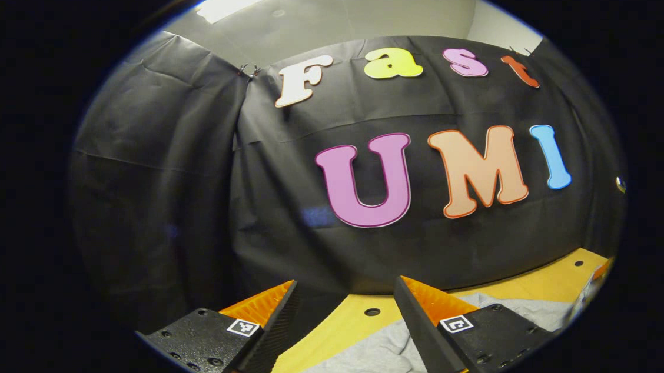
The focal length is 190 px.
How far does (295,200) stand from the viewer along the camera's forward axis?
2.219ft

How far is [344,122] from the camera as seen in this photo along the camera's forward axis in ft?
2.126

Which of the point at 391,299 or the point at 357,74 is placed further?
the point at 357,74

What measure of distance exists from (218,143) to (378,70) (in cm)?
75.5

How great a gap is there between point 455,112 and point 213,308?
115.3 cm

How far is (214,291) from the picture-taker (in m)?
0.464

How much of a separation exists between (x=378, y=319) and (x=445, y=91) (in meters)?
0.935

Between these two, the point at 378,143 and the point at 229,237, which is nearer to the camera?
the point at 378,143

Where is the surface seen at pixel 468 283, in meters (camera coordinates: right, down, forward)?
(0.482, 0.387, 0.454)

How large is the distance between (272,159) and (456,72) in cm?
89.2

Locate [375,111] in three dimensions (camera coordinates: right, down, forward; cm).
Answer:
(15.1, -30.6, 61.1)

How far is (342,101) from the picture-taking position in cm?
67.4

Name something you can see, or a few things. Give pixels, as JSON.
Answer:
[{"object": "table", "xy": [545, 282]}, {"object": "gray sweater", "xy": [351, 365]}]

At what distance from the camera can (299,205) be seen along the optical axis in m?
0.671

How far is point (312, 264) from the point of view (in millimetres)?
651

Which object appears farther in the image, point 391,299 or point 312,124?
point 312,124

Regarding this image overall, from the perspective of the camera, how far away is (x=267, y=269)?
2.095ft

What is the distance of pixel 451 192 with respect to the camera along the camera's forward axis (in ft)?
1.617
